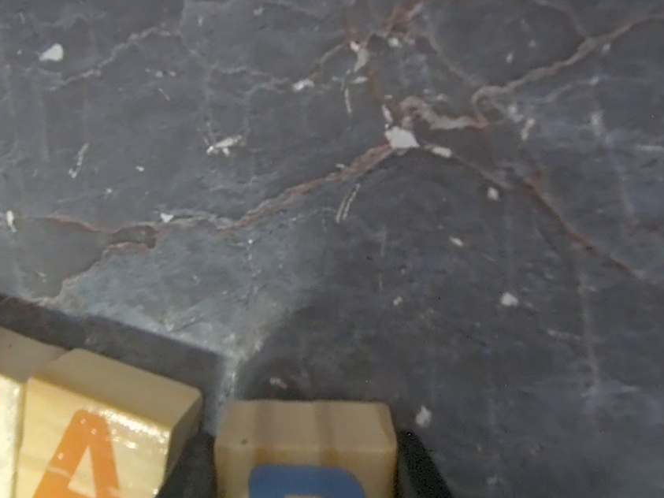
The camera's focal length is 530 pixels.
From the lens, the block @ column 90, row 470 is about 10.2 centimetres away.
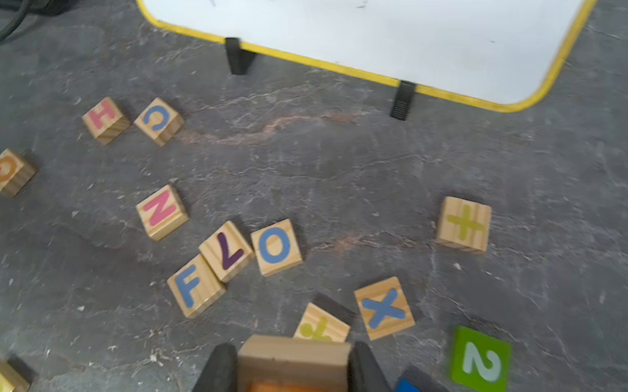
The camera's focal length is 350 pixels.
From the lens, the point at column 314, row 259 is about 26.2 centimetres away.
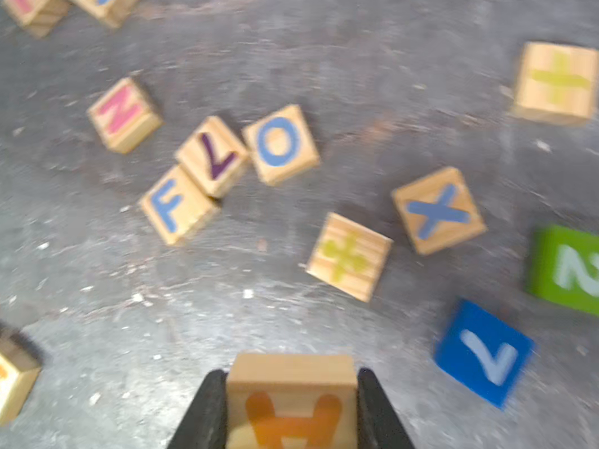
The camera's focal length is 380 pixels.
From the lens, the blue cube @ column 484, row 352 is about 16.5 centimetres away.
